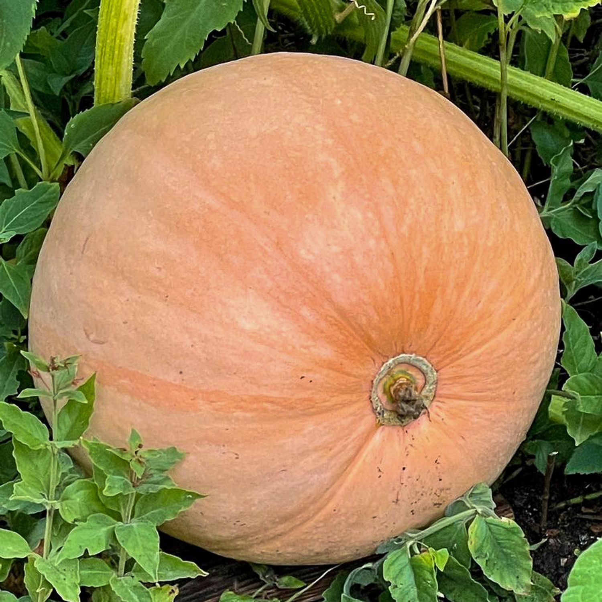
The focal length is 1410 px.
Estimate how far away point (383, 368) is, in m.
1.03
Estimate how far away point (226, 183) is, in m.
1.01
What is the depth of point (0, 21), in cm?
104.6
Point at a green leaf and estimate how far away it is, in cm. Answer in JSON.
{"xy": [501, 552], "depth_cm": 103.2}
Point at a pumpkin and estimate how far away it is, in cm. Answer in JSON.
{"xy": [304, 302], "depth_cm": 99.8}
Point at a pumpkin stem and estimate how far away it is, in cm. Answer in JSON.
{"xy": [403, 389], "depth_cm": 101.5}
